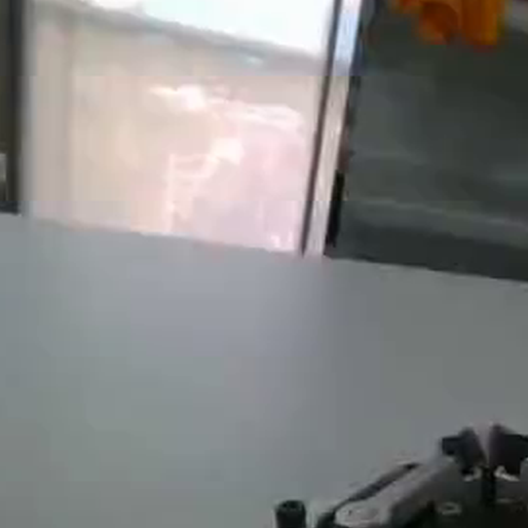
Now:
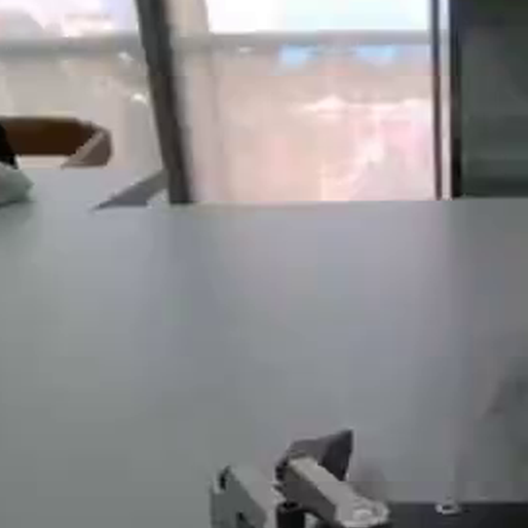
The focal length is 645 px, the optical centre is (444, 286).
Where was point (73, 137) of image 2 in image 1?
out of view
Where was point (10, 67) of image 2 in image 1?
out of view
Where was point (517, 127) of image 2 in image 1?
[396, 173]
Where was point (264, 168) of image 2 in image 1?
[112, 157]
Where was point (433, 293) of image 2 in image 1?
[325, 381]
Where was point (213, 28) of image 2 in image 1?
out of view
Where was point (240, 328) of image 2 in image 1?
[97, 405]
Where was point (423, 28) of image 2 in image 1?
[315, 51]
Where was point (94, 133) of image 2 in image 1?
out of view
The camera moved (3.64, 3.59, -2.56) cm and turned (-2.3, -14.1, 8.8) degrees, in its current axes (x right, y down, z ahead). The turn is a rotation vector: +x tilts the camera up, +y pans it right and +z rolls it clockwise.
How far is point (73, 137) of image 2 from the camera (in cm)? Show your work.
Match in image 1: out of view, so can't triangulate
Estimated depth ~ 150.2 cm
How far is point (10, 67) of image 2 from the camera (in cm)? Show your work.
Match in image 1: out of view, so can't triangulate
Estimated depth ~ 161.9 cm
